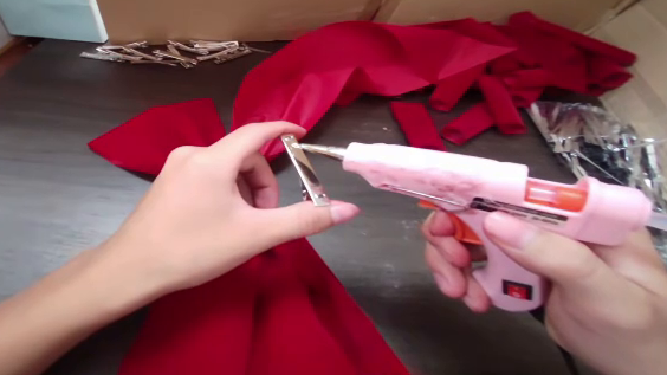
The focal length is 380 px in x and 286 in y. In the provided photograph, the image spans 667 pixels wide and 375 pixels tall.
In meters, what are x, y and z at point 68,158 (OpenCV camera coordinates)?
(-0.221, -0.024, 0.283)

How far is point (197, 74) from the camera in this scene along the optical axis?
15.59 inches

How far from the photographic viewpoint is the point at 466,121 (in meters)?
0.426

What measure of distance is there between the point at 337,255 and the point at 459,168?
0.496ft

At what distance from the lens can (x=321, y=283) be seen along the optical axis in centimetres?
25.9

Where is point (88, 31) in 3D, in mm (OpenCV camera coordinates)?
(-296, -250, 376)

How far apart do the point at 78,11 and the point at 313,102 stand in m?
0.321

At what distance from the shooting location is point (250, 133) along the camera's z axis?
202mm

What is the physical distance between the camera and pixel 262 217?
19.0 cm

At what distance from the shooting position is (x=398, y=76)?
0.436 meters

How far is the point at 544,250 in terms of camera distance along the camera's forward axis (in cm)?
18.4

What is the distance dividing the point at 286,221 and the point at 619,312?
0.117 meters

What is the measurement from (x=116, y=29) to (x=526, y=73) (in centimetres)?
47.4

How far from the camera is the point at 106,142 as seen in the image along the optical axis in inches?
11.55

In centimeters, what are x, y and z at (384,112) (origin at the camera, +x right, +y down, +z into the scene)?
(5.4, -10.6, 43.3)

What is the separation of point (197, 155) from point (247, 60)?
319 mm

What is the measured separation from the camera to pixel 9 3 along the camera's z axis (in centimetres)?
32.3

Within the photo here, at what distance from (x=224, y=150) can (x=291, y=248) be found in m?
0.105
